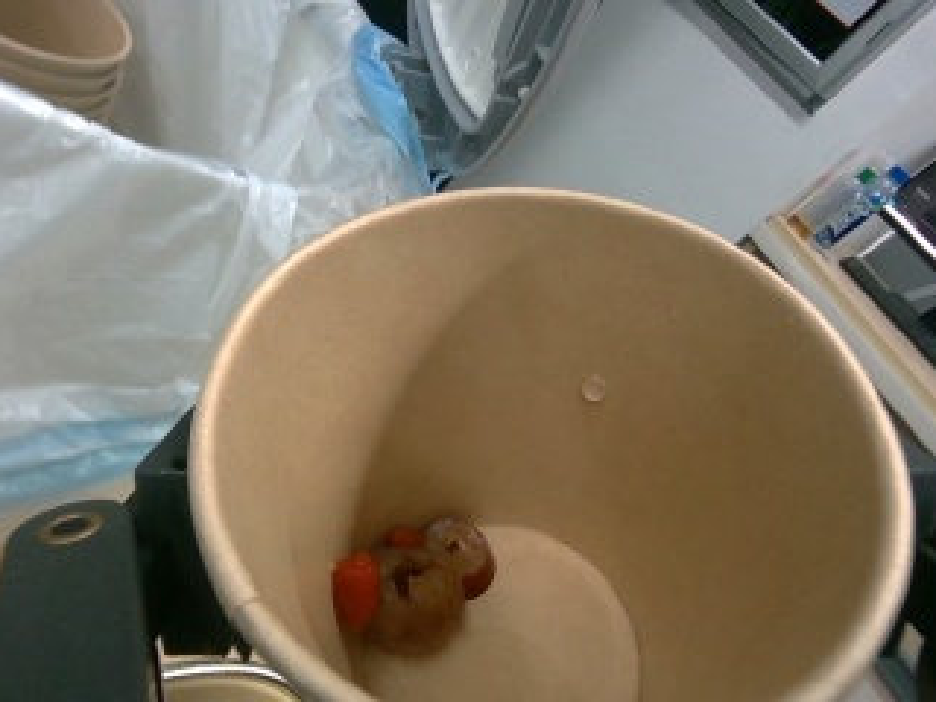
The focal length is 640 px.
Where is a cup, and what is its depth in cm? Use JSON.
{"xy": [650, 381], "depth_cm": 10.9}
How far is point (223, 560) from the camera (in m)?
0.060
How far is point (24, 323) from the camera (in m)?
0.151
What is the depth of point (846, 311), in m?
1.221
